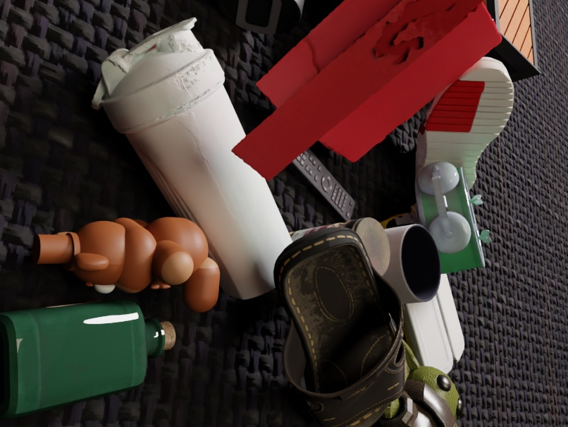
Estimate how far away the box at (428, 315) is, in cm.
81.5
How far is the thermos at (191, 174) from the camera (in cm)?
52.2
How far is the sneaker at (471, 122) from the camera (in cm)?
79.7
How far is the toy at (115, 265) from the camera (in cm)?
45.9
